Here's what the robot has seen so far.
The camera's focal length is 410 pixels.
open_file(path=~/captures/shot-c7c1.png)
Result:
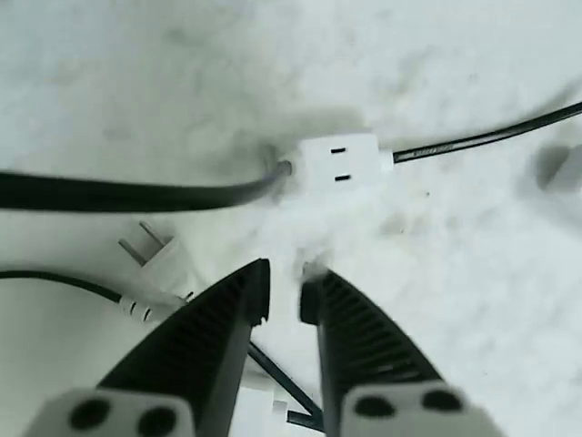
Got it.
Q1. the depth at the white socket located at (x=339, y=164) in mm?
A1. I'd say 191 mm.

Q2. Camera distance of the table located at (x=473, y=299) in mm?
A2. The camera is 201 mm from the table located at (x=473, y=299).

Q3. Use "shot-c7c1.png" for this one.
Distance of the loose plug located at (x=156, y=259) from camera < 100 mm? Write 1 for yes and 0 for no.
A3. 0

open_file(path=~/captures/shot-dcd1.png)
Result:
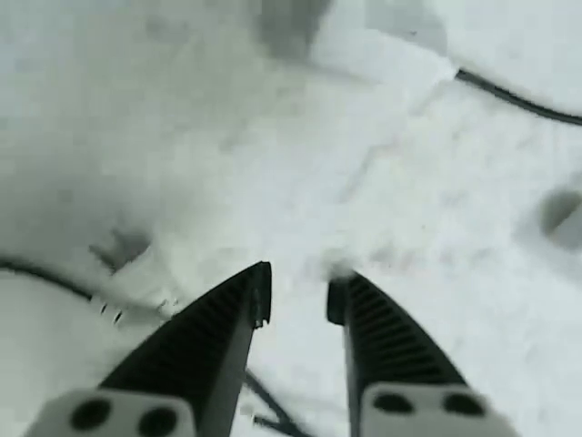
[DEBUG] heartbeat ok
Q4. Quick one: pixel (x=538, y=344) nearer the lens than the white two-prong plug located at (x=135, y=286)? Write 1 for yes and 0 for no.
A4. 0

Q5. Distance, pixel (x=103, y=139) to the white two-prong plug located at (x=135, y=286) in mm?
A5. Close to 63 mm.

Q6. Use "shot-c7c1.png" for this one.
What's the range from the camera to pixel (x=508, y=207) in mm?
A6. Maybe 201 mm.

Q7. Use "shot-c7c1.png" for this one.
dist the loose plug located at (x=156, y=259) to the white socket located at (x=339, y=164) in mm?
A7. Straight line: 93 mm.

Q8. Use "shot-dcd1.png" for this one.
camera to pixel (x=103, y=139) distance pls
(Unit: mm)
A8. Estimated at 168 mm.

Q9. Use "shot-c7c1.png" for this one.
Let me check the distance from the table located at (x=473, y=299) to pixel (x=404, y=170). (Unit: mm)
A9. It's about 72 mm.

